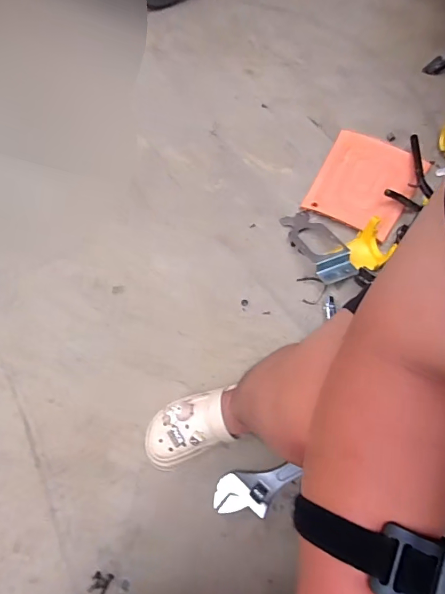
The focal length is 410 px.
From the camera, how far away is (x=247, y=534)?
2.401ft

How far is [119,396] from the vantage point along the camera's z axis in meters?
0.854

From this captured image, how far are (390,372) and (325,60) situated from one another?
142.7cm

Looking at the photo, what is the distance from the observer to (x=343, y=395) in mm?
252

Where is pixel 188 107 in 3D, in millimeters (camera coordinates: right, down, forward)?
(-105, -587, 1256)

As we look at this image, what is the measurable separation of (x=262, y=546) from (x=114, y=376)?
434 mm

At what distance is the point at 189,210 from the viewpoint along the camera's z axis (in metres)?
1.093

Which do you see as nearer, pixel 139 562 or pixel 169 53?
pixel 139 562

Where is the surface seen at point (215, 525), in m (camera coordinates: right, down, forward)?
(-0.013, 0.419, 0.743)

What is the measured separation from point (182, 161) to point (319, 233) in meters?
0.449

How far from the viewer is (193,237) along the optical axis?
1.051 metres

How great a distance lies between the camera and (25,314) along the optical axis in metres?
0.938

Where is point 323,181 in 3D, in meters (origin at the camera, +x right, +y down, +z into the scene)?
(0.273, -0.314, 1.101)

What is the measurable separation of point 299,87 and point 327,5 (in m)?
0.507

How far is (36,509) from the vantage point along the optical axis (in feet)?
2.464

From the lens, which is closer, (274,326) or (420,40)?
(274,326)

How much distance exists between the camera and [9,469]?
78.3cm

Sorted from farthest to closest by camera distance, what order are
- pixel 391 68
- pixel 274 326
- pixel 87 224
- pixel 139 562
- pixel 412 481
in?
pixel 391 68, pixel 87 224, pixel 274 326, pixel 139 562, pixel 412 481

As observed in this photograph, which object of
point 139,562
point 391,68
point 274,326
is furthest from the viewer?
point 391,68

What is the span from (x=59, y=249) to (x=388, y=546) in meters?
0.965

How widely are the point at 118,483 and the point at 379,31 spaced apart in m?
1.677

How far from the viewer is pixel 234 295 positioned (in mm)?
968

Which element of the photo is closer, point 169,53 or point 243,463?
point 243,463
